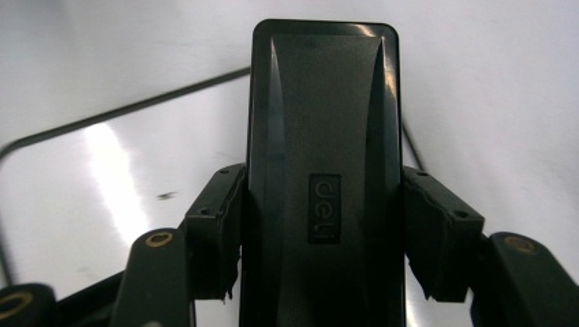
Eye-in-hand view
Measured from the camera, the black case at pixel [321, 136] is 8.1 centimetres away.
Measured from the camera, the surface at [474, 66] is 14.3 centimetres away.
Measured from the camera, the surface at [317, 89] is 8.2 centimetres away.
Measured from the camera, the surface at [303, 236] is 7.7 centimetres away.
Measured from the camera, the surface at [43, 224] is 10.8 centimetres away.
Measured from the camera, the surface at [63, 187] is 11.0 centimetres away.
